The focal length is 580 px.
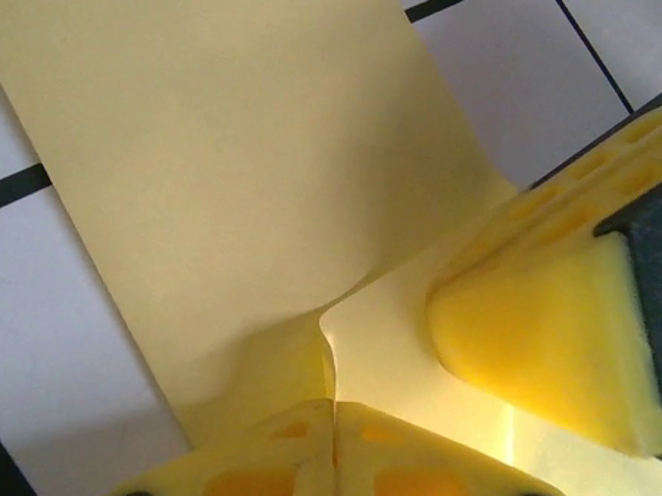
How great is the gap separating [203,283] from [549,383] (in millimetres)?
58

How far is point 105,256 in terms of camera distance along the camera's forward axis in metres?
0.091

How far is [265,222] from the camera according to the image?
0.108 m

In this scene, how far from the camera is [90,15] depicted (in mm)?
101

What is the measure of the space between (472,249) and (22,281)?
0.082m

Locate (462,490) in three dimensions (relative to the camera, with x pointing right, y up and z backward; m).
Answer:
(0.015, -0.028, -0.068)

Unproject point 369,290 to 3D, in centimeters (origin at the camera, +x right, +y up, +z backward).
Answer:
(0.8, -0.8, -11.6)

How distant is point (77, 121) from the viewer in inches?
3.72

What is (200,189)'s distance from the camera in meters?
0.103

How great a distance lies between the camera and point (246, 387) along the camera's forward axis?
0.097 m

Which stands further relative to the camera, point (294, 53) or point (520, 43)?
point (520, 43)

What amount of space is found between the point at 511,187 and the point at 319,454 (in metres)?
0.098

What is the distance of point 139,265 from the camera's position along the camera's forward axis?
9.3 centimetres

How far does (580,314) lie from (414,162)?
0.060 metres

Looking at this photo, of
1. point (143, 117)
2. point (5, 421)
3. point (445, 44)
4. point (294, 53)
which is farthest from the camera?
point (445, 44)

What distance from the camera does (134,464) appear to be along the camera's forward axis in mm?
85

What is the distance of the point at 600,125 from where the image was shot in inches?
7.16

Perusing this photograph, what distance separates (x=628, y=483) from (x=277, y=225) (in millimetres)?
104

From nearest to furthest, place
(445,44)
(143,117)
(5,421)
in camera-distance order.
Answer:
1. (5,421)
2. (143,117)
3. (445,44)

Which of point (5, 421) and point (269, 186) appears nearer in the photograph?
point (5, 421)

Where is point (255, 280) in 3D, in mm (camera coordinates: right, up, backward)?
(-13, -6, -104)

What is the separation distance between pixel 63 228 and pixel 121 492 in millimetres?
42
